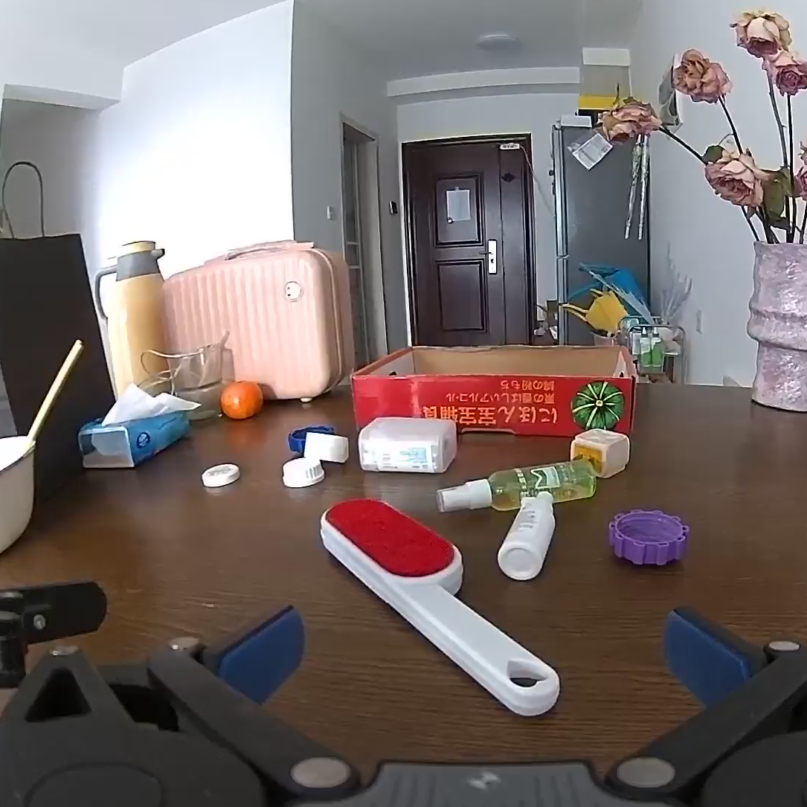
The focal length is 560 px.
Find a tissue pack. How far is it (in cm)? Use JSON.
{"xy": [122, 444], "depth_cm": 56.3}
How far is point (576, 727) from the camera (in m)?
0.23
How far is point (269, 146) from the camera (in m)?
2.48
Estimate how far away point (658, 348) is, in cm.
206.9
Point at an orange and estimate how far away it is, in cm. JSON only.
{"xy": [242, 401], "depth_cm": 72.8}
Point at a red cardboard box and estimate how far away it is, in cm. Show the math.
Position in the image: (527, 390)
Edges: (352, 391), (634, 391)
Apparent size = 634 - 352 = 282 px
True size ≈ 31.6 cm
Distance from the camera = focal length * true size / apparent size = 560 * 31.6 / 282 = 62.8 cm
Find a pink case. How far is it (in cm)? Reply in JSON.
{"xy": [280, 300], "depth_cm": 74.1}
